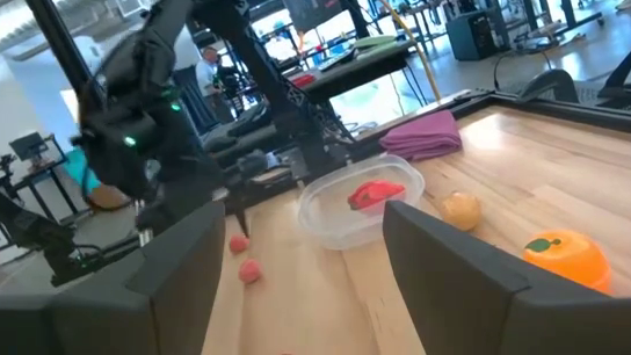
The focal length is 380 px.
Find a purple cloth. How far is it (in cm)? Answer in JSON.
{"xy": [425, 138], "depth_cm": 65.0}
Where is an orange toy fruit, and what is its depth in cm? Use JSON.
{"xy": [561, 251], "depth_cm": 28.2}
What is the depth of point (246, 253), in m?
0.598
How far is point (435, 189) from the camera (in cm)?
53.3
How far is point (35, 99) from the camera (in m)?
4.520
